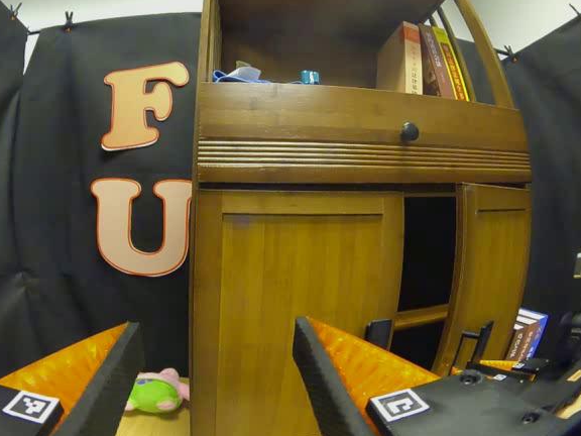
[INFO] the spot at pixel [365, 67] depth (from camera): 85.5 cm
[INFO] the spot at pixel [418, 234] depth (from camera): 46.6 cm
[INFO] the spot at pixel [315, 4] depth (from camera): 69.7 cm
